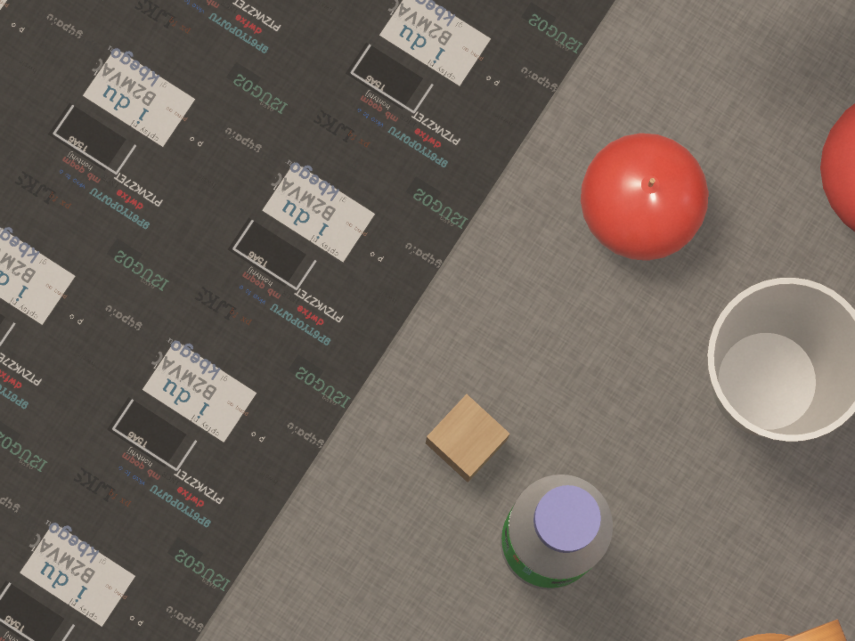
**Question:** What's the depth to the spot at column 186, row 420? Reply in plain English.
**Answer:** Estimated at 2.16 metres.

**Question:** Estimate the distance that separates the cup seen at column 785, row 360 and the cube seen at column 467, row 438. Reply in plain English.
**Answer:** About 0.17 metres apart.

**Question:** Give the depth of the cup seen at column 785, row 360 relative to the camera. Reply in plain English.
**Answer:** Depth: 1.44 metres.

